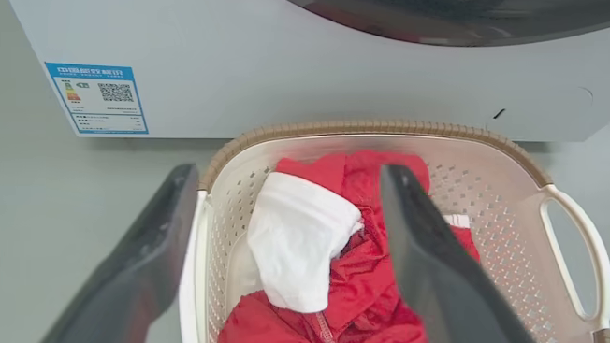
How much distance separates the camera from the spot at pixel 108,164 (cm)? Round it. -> ~51 cm.
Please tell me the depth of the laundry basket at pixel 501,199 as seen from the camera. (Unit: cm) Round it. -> ~42 cm.
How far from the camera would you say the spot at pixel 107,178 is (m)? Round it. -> ~0.50 m.
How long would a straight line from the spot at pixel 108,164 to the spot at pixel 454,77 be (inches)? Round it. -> ~15 in.
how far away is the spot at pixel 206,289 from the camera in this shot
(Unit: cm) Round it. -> ~33 cm.
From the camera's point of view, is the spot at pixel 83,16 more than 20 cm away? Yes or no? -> Yes.
